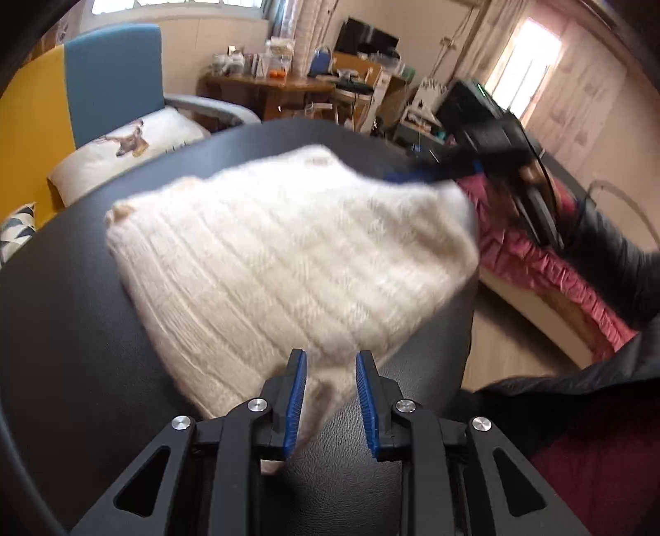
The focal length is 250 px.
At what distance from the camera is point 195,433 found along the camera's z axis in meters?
0.062

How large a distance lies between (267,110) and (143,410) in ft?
4.097

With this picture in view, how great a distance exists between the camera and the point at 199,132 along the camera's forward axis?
2.033 ft

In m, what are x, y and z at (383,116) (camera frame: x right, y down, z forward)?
(0.606, -1.919, 2.311)

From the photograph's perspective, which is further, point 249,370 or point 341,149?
point 341,149

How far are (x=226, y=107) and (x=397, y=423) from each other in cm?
84.2

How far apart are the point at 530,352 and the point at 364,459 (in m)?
1.385

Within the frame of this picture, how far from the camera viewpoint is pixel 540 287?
2.736ft

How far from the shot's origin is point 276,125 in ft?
1.685

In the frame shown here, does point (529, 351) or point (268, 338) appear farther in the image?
point (529, 351)

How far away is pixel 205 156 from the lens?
1.167 feet

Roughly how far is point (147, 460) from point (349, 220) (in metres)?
0.181

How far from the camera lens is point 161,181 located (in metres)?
0.292

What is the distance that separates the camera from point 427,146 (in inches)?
85.74

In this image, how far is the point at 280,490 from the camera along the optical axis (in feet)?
0.430

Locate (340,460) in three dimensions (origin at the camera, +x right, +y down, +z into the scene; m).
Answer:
(0.008, 0.127, 0.156)

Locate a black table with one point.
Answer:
(74, 330)
